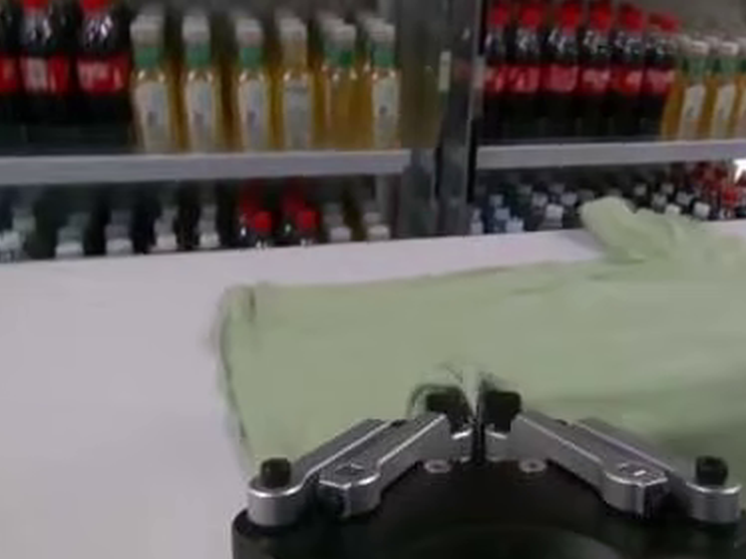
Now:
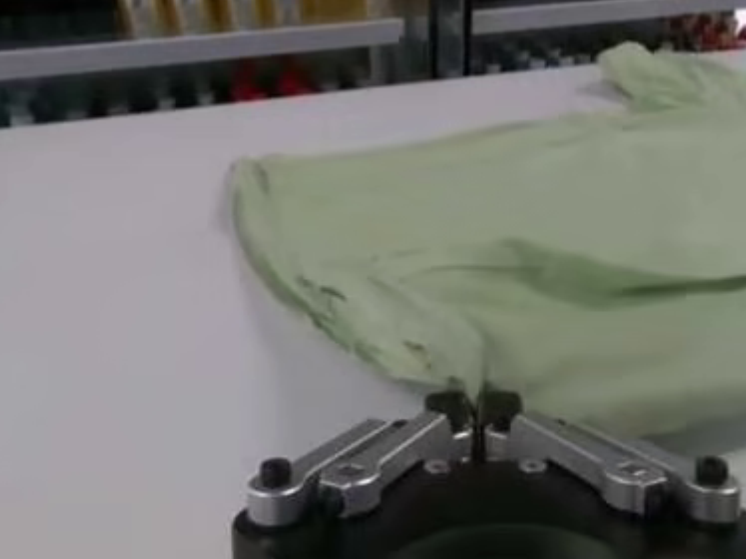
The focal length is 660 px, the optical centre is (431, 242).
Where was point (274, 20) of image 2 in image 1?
[283, 144]
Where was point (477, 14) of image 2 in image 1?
[483, 150]
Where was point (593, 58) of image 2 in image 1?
[595, 195]
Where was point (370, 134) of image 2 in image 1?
[360, 298]
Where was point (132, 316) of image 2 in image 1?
[80, 515]
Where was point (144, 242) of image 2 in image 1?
[109, 417]
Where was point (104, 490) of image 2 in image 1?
out of view
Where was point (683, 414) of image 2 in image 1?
out of view
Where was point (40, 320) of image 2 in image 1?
out of view
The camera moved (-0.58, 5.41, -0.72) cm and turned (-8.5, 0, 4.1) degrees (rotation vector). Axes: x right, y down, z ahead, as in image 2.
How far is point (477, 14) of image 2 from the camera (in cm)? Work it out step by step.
Same point in image 1: (483, 150)
Lens distortion: small
Corrected for the turn = (483, 150) rotated by (8.5, 0, -4.1) degrees = (474, 44)
Parallax in y = 44 - 14 = 30 px
Pixels from centre = 44 - 242 = -198 px
Depth = (focal length · move down - pixels from centre · move ahead) / parallax = (660 · 5.41 - (-198) · (-0.72)) / 30 = (3570.6 - 142.56) / 30 = 3428.04 / 30 = 114.3 cm
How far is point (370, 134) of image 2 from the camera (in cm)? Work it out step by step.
Same point in image 1: (360, 298)
Lens distortion: small
Corrected for the turn = (360, 298) rotated by (8.5, 0, -4.1) degrees = (361, 205)
Parallax in y = 205 - 134 = 71 px
Pixels from centre = 205 - 242 = -37 px
Depth = (focal length · move down - pixels from centre · move ahead) / parallax = (660 · 5.41 - (-37) · (-0.72)) / 71 = (3570.6 - 26.64) / 71 = 3543.96 / 71 = 49.9 cm
